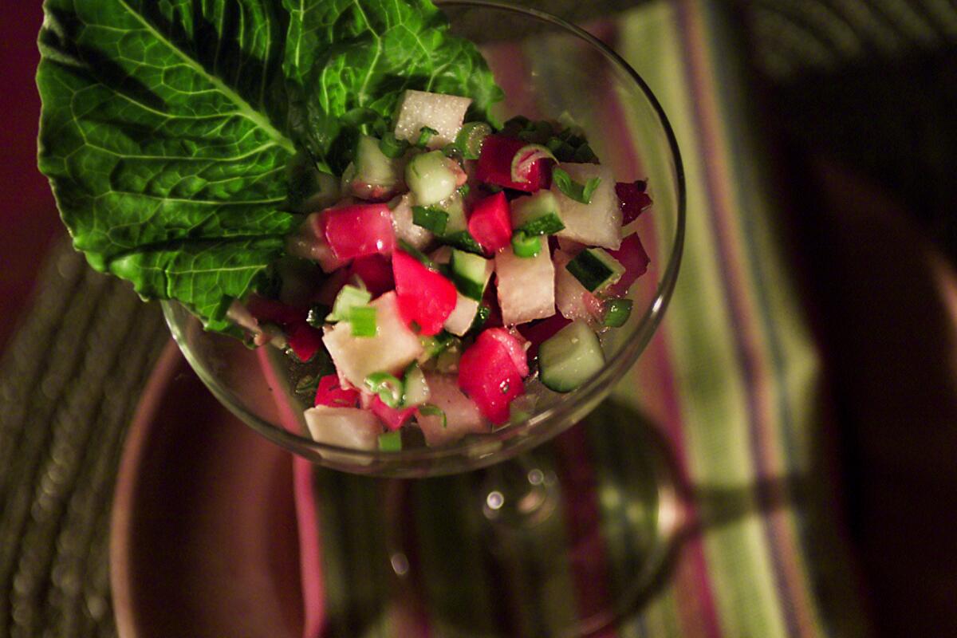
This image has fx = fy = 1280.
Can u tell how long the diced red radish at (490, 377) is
Probably 0.7 in.
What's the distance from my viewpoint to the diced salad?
Close to 9.4 in.
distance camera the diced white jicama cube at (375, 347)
That's 9.2 in.
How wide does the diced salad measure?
It measures about 2.8 in.
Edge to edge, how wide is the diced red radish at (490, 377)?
My estimate is 0.4 in.
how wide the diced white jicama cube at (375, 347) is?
Maybe 0.6 in.
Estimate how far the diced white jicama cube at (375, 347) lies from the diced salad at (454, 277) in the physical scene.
Best guess: 0.8 in.
